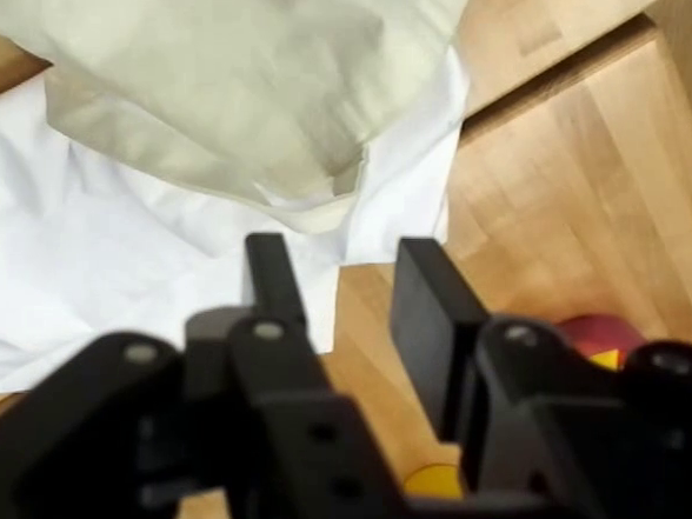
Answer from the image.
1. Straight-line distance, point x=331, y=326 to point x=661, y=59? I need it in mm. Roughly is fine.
300 millimetres.
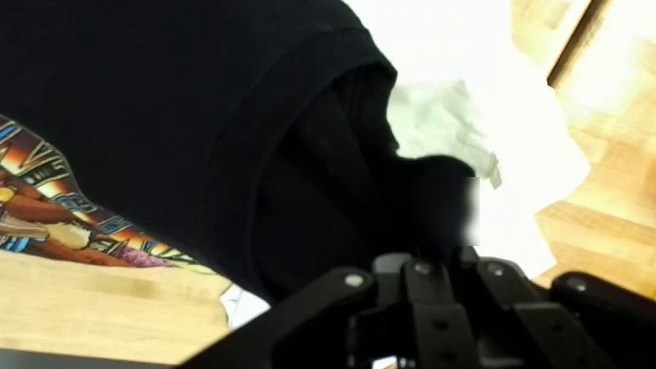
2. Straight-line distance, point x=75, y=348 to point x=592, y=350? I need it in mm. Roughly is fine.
576 millimetres.
